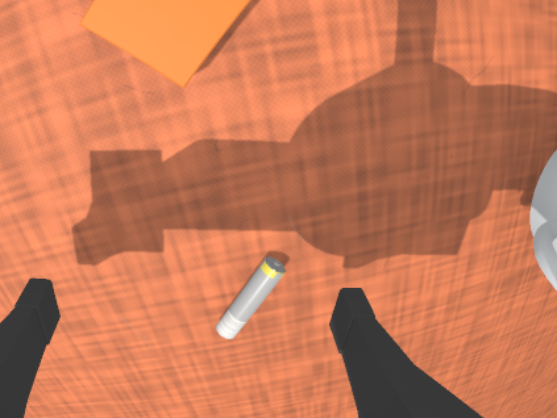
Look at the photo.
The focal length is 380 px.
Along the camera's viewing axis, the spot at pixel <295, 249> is 0.16 m out.
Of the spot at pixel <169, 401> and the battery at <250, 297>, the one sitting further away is the spot at pixel <169, 401>.
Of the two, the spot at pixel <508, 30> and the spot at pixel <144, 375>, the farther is the spot at pixel <144, 375>.
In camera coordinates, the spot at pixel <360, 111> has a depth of 0.14 m.
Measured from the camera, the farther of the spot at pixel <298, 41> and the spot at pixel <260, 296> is the spot at pixel <260, 296>.
